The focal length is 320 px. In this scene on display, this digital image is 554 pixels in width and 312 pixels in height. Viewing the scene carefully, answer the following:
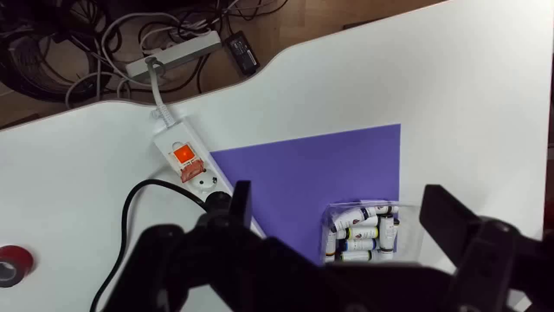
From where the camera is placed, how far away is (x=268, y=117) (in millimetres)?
483

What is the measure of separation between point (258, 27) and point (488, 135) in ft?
2.716

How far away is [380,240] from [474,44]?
362 mm

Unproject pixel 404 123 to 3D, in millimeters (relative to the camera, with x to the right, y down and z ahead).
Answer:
(213, -58, 540)

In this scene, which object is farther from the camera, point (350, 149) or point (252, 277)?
point (350, 149)

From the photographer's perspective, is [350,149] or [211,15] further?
[211,15]

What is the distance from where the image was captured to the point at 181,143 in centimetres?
42.2

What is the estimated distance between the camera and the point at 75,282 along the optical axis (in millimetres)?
488

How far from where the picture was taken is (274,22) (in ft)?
3.739

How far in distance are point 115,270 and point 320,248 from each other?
33.6 centimetres

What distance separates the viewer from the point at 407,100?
529 millimetres

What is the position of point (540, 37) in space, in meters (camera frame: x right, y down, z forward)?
(0.455, -0.208, 0.551)

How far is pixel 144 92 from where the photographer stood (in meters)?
1.123

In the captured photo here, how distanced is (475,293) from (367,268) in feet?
0.094

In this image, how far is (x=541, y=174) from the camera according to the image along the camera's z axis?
65.0 centimetres

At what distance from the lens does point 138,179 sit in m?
0.463

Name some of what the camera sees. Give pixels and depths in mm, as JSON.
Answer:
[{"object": "purple sheet", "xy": [311, 165], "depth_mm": 523}, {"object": "red-orange button", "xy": [184, 154], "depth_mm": 429}]

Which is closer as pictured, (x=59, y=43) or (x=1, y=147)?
(x=1, y=147)
